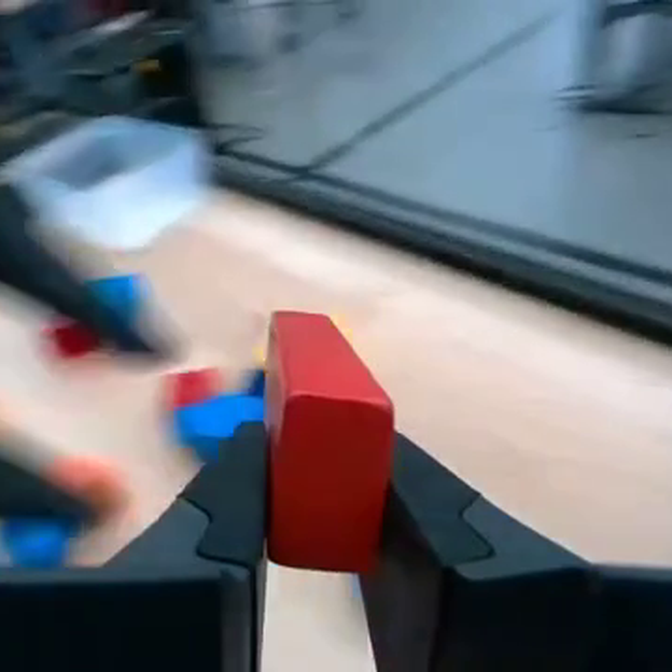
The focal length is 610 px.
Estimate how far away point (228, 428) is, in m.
0.343
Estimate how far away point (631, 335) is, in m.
0.364
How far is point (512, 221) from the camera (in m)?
1.948
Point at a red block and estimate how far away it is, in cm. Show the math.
Location: (327, 490)
Opposite edges: (269, 442), (392, 442)
Size in the image = 392 - 269 = 123 px
Actual size ≈ 1.6 cm
Distance = focal length * actual size / size in the image = 610 * 1.6 / 123 = 7.9 cm
